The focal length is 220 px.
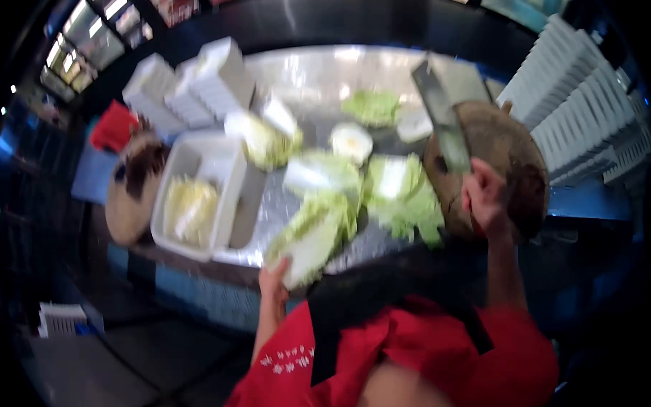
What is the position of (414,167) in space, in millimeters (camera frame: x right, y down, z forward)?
(215, -86, 502)

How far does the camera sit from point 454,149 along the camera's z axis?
31.7 centimetres

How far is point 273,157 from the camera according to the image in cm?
55.9

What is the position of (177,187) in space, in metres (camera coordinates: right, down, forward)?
(-0.407, -0.045, 0.510)

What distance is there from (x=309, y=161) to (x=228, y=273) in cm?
115.9

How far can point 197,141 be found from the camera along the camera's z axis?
2.374 feet

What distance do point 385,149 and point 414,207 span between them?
0.200m

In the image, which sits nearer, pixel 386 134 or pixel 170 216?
pixel 170 216

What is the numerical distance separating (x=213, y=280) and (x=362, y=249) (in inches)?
49.67

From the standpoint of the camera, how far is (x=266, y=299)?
427 millimetres

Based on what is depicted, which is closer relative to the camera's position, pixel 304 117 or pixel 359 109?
pixel 359 109

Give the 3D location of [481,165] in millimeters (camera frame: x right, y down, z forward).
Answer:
(242, -59, 278)

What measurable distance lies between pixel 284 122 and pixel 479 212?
55.5cm

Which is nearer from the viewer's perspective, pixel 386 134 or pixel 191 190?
pixel 191 190

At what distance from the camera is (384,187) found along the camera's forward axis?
53.8 cm

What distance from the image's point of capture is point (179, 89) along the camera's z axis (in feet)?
1.807

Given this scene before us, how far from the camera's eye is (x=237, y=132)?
0.549 m

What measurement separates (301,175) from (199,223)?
308 millimetres

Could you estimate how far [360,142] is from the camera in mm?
567

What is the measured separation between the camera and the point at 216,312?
4.064ft

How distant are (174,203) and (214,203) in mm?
123
